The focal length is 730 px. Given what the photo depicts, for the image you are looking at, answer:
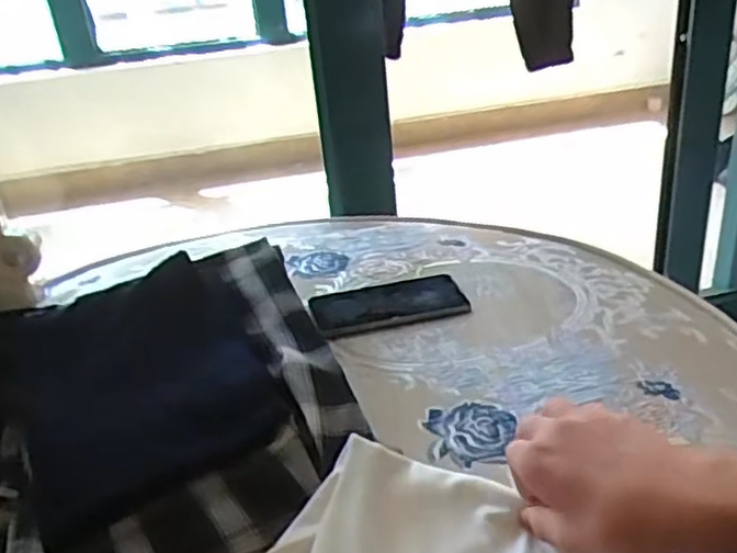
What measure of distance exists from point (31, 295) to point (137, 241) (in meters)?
1.338

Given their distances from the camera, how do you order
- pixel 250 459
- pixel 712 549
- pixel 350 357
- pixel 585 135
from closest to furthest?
pixel 712 549
pixel 250 459
pixel 350 357
pixel 585 135

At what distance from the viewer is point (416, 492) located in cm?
47.3

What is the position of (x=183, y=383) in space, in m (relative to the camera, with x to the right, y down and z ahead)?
(-0.140, 0.081, 0.562)

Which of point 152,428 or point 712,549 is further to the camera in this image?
point 152,428

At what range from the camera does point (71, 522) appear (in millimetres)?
509

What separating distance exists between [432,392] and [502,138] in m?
2.118

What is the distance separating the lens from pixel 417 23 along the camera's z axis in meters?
2.520

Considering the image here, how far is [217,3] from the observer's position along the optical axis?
2203 mm

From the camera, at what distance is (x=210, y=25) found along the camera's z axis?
229.3 cm

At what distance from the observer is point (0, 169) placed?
7.207 feet

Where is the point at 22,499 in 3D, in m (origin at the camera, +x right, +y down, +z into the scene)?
(-0.246, 0.159, 0.531)

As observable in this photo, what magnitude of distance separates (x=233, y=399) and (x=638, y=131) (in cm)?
250.8

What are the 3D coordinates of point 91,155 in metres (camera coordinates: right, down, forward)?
(-0.847, -0.371, 2.274)

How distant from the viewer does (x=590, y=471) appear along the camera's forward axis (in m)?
0.377

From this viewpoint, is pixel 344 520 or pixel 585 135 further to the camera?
pixel 585 135

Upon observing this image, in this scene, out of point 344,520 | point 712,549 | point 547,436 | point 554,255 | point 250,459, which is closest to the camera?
point 712,549

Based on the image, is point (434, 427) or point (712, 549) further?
point (434, 427)

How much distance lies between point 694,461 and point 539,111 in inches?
102.83

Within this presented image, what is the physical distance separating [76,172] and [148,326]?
1.860m

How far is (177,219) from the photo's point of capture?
2.142 m

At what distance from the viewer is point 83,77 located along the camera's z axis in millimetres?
2055

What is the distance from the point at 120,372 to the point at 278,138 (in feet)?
6.409
